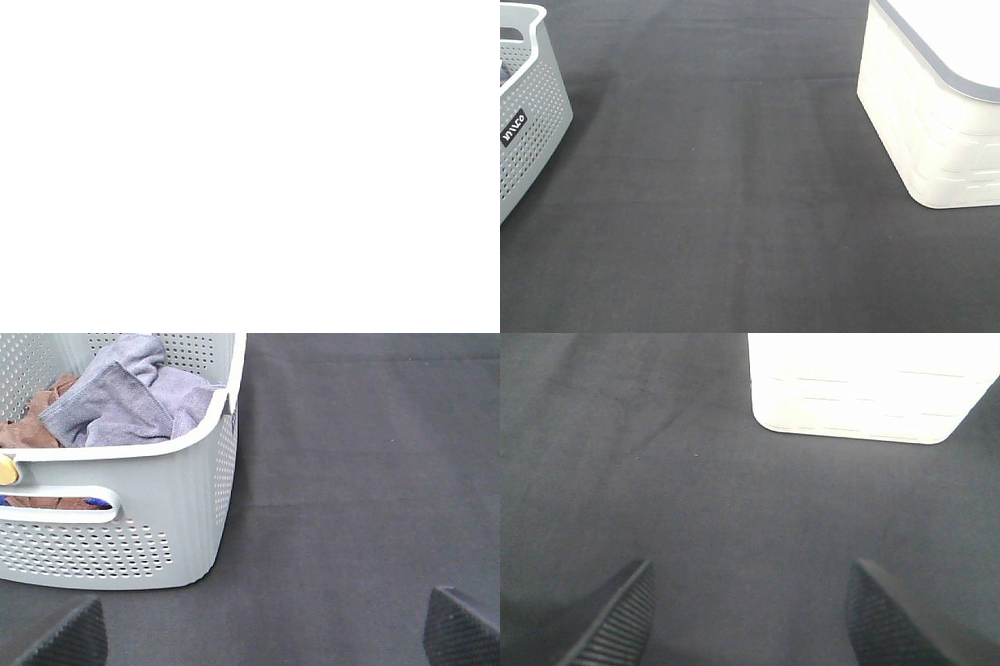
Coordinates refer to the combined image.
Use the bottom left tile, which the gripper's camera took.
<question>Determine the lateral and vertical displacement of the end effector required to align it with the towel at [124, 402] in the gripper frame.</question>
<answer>Left by 14.3 centimeters, up by 2.8 centimeters.</answer>
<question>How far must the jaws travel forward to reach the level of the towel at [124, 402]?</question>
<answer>34.9 centimeters.</answer>
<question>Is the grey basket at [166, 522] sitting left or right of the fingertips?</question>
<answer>Left.</answer>
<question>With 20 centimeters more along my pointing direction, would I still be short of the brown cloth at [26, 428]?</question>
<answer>Yes.</answer>
